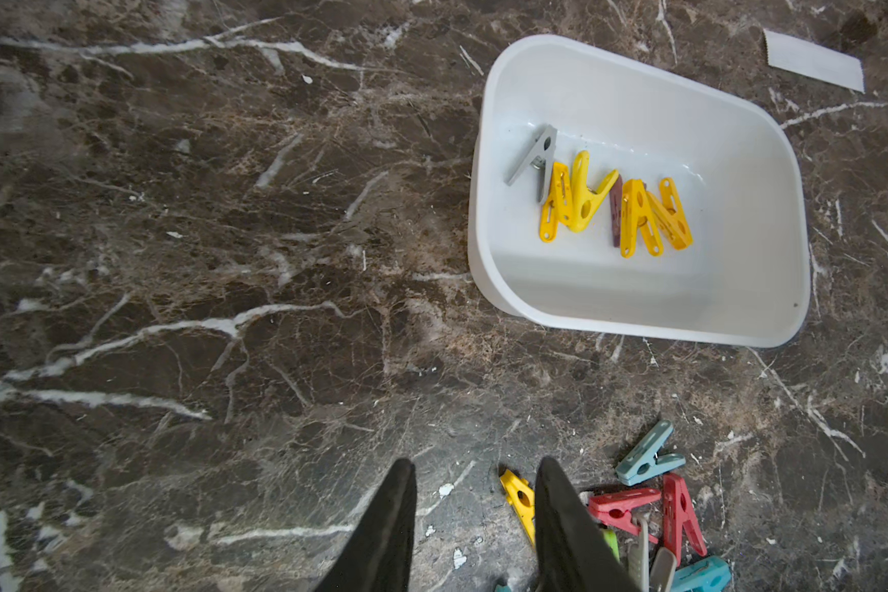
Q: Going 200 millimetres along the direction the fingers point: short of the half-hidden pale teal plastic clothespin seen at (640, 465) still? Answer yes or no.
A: no
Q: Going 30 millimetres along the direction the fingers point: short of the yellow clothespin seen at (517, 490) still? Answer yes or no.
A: yes
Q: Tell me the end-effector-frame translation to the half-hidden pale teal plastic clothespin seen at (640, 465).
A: 118 millimetres right, 128 millimetres down, 100 millimetres forward
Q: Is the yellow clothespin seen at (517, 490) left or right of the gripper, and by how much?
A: 28 millimetres right
